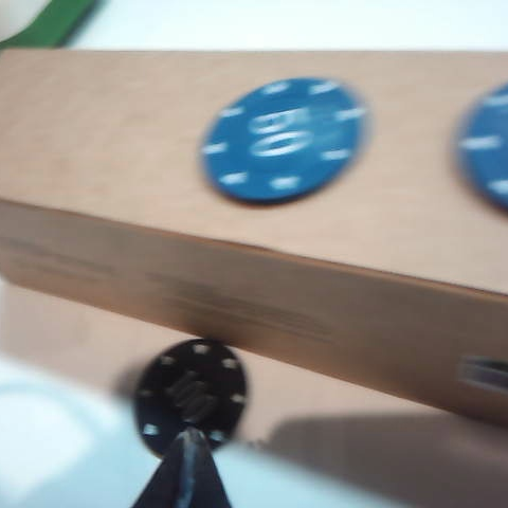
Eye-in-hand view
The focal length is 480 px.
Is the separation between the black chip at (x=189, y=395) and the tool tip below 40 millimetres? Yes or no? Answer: no
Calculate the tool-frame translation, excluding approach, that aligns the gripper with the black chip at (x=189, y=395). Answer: 7 millimetres left / 41 millimetres down
